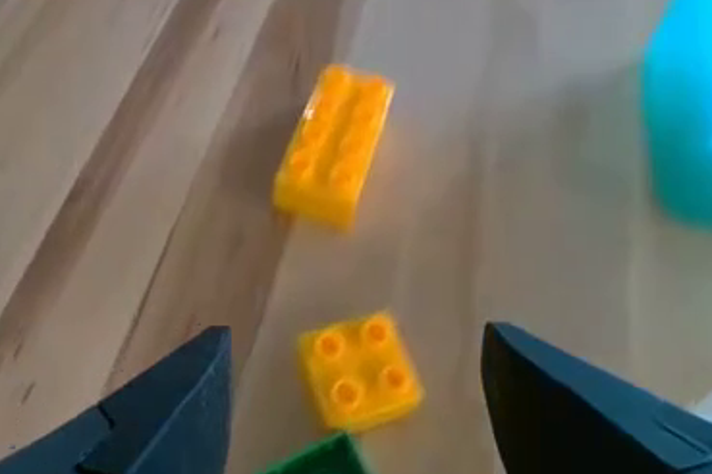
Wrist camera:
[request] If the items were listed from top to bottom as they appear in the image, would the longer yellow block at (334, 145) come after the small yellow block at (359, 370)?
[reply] no
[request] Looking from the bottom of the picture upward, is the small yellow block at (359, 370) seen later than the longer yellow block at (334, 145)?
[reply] no
